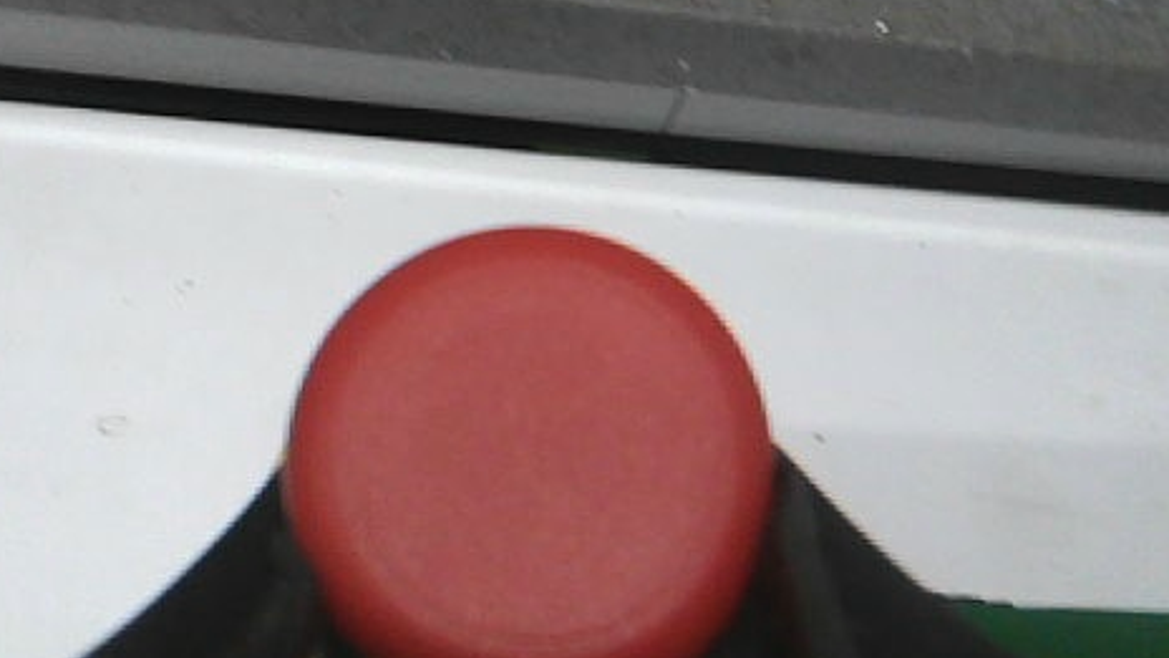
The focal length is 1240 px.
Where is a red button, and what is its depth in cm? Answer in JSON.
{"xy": [525, 480], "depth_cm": 8.7}
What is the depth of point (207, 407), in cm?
39.9
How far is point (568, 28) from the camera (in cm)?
39.6
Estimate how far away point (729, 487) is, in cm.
8.8
